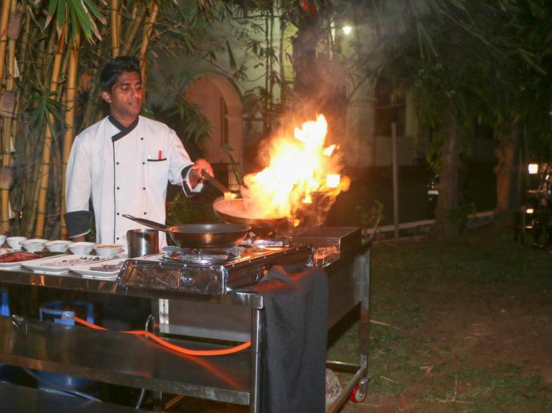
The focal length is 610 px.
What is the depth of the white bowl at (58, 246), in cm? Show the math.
Edges: (46, 243), (72, 243)
Actual size: about 12.5 cm
Size in pixels = 72 - 46 = 26 px
Distance from the camera = focal length * actual size / size in pixels = 610 * 12.5 / 26 = 293.3 cm
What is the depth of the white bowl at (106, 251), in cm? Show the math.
Edges: (94, 251), (123, 250)
Actual size: about 13.1 cm
Size in pixels = sqrt((123 - 94)^2 + (251 - 250)^2) = 29 px
Distance from the camera = focal length * actual size / size in pixels = 610 * 13.1 / 29 = 275.6 cm
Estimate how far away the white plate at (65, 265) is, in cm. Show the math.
Edges: (28, 269), (100, 258)
Actual size: about 30.4 cm
Size in pixels = sqrt((100 - 28)^2 + (269 - 258)^2) = 73 px
Distance from the camera = focal length * actual size / size in pixels = 610 * 30.4 / 73 = 254.0 cm
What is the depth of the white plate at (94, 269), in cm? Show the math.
Edges: (69, 270), (124, 263)
Actual size: about 21.4 cm
Size in pixels = sqrt((124 - 69)^2 + (270 - 263)^2) = 55 px
Distance from the camera = focal length * actual size / size in pixels = 610 * 21.4 / 55 = 237.3 cm
